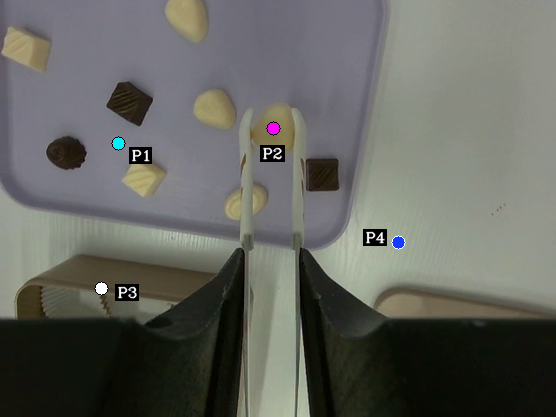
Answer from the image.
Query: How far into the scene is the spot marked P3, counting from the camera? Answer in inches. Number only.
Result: 10
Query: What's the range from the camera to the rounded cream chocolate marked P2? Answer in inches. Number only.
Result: 8
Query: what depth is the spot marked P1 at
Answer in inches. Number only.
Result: 11
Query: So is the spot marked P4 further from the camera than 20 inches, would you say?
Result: No
